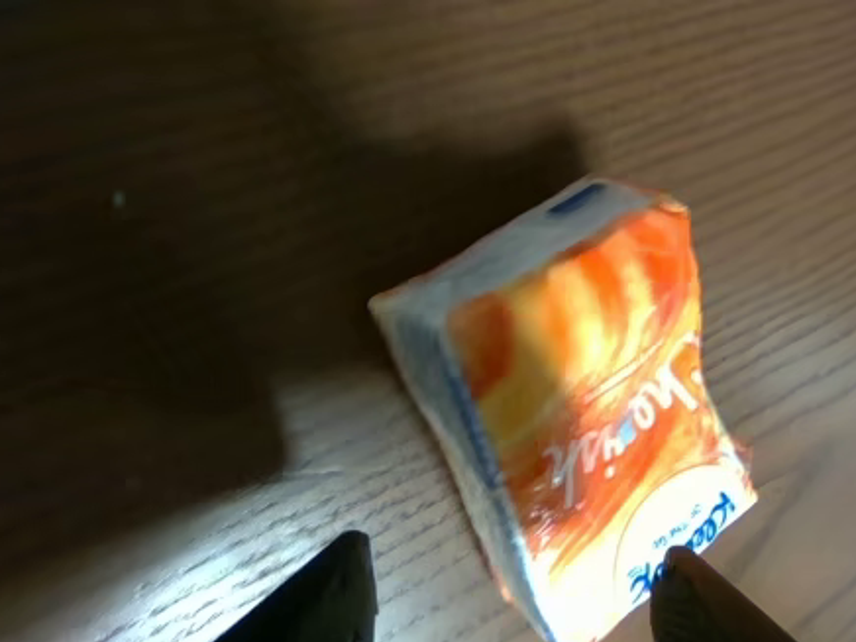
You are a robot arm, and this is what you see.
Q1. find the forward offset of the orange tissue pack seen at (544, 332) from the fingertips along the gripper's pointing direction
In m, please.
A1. About 0.014 m, forward only.

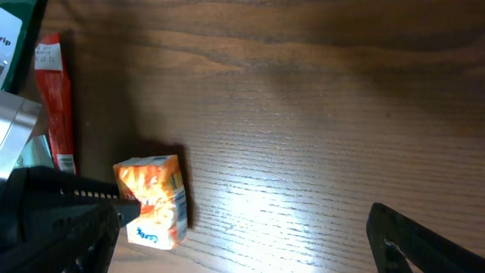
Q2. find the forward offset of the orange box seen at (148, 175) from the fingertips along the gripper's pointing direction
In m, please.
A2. About 0.091 m, forward only.

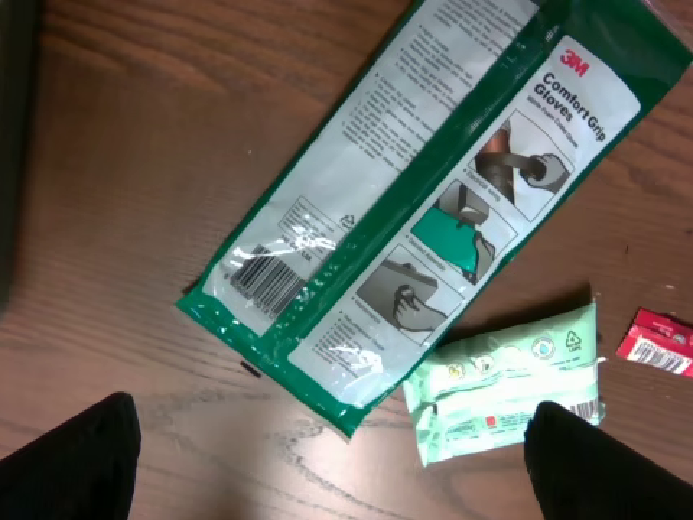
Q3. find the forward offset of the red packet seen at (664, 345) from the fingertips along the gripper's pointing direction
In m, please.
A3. About 0.175 m, forward only.

